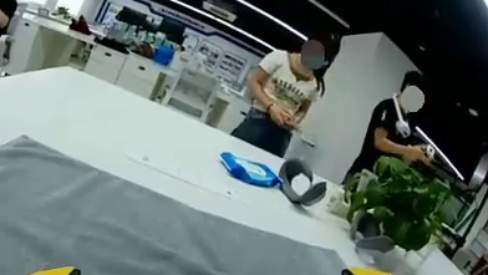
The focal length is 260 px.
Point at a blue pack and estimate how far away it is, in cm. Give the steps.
Location: (253, 173)
Opposite edges: (222, 162), (279, 181)
Size in the image = √((279 − 222)² + (181 − 162)²) = 60 px
Actual size ≈ 18.3 cm
Distance from the camera = focal length × actual size / size in the image = 260 × 18.3 / 60 = 79.3 cm
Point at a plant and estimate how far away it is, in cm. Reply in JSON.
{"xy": [402, 198], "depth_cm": 61.9}
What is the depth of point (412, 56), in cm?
310.6
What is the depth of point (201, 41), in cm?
544.1
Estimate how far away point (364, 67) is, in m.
3.12
